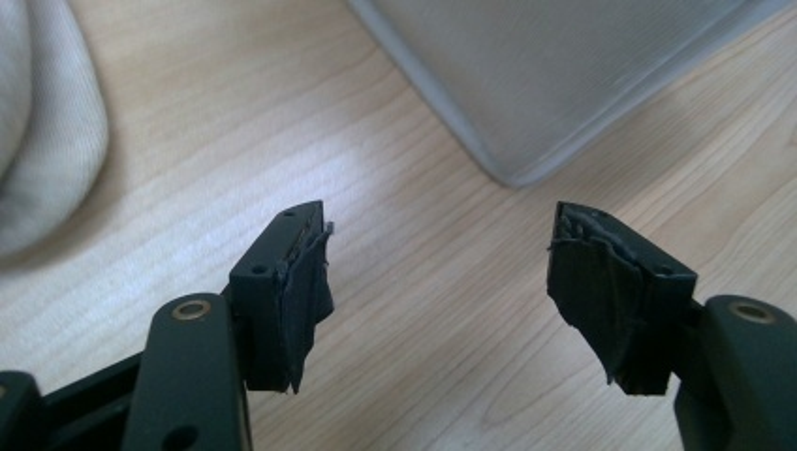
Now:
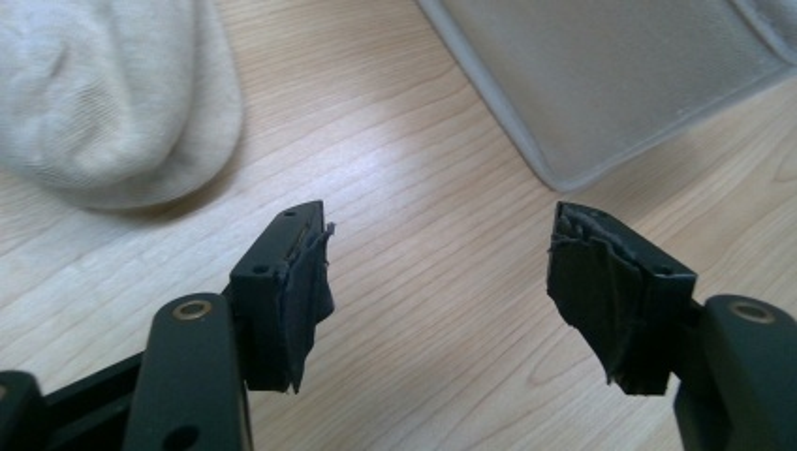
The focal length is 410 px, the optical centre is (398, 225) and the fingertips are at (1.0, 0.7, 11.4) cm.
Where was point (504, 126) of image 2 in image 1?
[440, 115]
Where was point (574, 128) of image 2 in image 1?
[508, 112]
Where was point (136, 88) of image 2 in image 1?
out of view
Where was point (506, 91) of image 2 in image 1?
[434, 73]
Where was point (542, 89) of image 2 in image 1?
[466, 68]
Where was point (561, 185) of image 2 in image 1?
[511, 179]
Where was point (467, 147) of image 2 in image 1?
[397, 144]
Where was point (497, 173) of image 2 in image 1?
[438, 170]
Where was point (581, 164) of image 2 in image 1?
[526, 154]
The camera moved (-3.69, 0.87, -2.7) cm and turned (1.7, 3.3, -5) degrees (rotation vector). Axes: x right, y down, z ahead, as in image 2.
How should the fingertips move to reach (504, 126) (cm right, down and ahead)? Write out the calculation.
Same point in image 1: (440, 115)
Lens distortion: small
With the camera's turn undone = (440, 115) rotated by (-1.7, -3.3, 5) degrees = (425, 131)
Parallax in x = 425 - 504 = -79 px
Pixels from centre = 425 - 398 = 27 px
Depth = (focal length * move right - pixels from centre * move ahead) / parallax = (410 * (-3.69) - 27 * (-2.7)) / (-79) = (-1512.9 - (-72.9)) / (-79) = -1440 / (-79) = 18.2 cm
Right of the camera = (x - centre x) * depth / focal length = (504 - 398) * 18.2 / 410 = 4.7 cm
Down from the camera = (y - centre y) * depth / focal length = (126 - 225) * 18.2 / 410 = -4.4 cm
Offset = (right, down, depth) - fingertips = (4.7, -4.4, 18.2) - (1.0, 0.7, 11.4) = (3.7, -5.1, 6.8) cm
Between the fingers? no
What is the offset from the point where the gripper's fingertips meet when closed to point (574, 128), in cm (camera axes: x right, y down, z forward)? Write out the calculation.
Same point in image 1: (508, 112)
Lens distortion: small
With the camera's turn undone = (508, 112) rotated by (-1.7, -3.3, 5) degrees = (491, 135)
Parallax in x = 491 - 574 = -83 px
Pixels from centre = 491 - 398 = 93 px
Depth = (focal length * move right - pixels from centre * move ahead) / parallax = (410 * (-3.69) - 93 * (-2.7)) / (-83) = (-1512.9 - (-251.1)) / (-83) = -1261.8 / (-83) = 15.2 cm
Right of the camera = (x - centre x) * depth / focal length = (574 - 398) * 15.2 / 410 = 6.5 cm
Down from the camera = (y - centre y) * depth / focal length = (128 - 225) * 15.2 / 410 = -3.6 cm
Offset = (right, down, depth) - fingertips = (6.5, -3.6, 15.2) - (1.0, 0.7, 11.4) = (5.5, -4.3, 3.8) cm
Between the fingers? no
